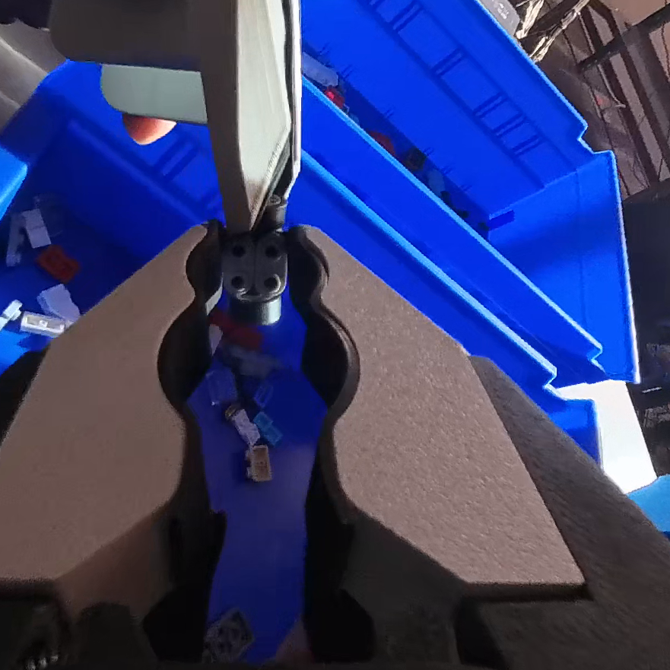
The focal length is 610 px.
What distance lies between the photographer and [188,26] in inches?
5.25

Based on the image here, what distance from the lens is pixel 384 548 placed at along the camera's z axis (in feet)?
0.234

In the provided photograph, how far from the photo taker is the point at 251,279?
0.484 ft

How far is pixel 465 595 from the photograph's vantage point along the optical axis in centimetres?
6.8

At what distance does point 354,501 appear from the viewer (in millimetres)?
75

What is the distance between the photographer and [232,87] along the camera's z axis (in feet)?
0.419

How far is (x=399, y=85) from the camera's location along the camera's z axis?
45.4 cm

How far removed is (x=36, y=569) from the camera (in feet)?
0.207
